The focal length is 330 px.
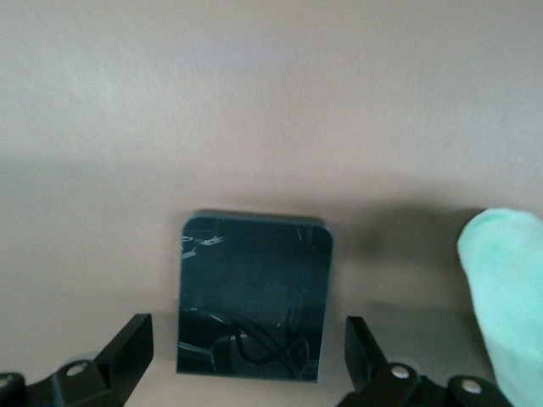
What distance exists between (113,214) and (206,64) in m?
0.088

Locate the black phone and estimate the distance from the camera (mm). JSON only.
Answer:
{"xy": [253, 297], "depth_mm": 163}

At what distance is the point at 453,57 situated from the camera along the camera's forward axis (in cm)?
15.8

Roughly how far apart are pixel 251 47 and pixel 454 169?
11.8 cm

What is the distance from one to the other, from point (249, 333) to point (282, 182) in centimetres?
7.8

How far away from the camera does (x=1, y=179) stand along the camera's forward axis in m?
0.164

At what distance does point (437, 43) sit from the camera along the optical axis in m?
0.157

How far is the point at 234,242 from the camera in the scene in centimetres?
16.0

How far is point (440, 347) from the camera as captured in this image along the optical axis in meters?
0.178

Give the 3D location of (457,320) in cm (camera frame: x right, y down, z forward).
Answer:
(10.0, 6.3, 17.7)

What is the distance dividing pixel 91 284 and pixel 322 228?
0.408 ft

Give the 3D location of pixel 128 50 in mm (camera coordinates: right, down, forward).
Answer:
(-70, -74, 156)

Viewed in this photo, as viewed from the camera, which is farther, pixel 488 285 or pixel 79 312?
pixel 79 312

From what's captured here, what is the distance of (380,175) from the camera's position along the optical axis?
0.166 m

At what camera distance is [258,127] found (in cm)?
16.2

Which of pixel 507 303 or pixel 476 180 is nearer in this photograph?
pixel 507 303

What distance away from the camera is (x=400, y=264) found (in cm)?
17.2
